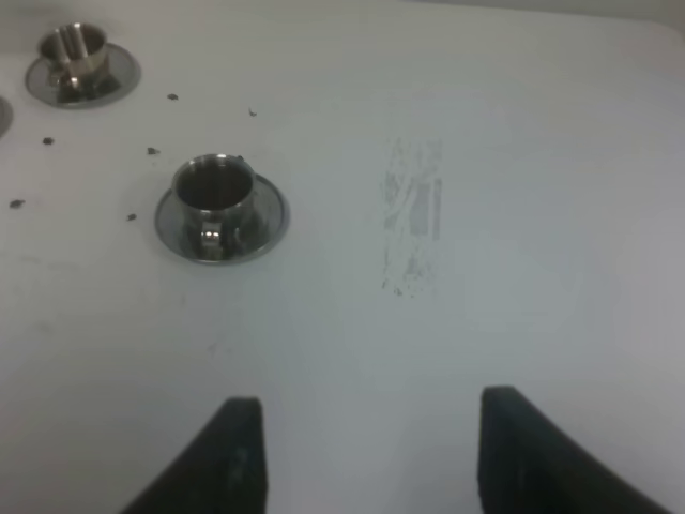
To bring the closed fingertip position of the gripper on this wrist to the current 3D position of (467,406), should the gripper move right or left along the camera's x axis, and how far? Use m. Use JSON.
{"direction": "right", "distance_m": 0.070}

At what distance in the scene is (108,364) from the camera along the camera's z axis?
1.295ft

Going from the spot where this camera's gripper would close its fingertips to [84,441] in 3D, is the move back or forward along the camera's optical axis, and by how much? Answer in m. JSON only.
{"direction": "back", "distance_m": 0.020}

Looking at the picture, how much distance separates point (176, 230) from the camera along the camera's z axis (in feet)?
1.476

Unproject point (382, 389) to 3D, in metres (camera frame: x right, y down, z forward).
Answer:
(0.025, 0.077, 0.387)

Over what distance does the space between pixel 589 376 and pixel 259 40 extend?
430 millimetres

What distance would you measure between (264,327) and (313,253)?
0.069m

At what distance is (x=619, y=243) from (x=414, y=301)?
0.159 meters

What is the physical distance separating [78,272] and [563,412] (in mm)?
324

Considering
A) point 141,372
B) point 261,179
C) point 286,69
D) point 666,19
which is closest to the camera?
point 141,372

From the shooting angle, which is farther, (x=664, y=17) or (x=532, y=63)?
(x=664, y=17)

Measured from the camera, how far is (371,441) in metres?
0.367

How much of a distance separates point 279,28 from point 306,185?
0.734ft

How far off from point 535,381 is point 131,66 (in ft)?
1.425

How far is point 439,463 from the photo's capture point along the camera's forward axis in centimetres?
36.0

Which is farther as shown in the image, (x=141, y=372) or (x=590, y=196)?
(x=590, y=196)

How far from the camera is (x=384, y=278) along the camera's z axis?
44.1 cm

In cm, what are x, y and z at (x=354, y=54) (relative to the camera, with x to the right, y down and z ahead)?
(1.4, -19.6, 61.3)

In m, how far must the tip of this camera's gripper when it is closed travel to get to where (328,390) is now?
0.271

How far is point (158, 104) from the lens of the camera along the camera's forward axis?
55.9 cm

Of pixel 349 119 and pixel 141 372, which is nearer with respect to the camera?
pixel 141 372

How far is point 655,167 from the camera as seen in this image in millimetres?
518

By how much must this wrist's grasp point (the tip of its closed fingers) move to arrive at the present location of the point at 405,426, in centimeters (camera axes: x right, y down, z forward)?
(3.3, 6.5, 25.3)

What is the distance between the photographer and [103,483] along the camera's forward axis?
10.3 cm

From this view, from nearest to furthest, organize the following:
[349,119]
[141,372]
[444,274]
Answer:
[141,372]
[444,274]
[349,119]

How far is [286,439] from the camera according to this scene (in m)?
0.366

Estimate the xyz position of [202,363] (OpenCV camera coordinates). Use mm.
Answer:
(-84, 63, 397)
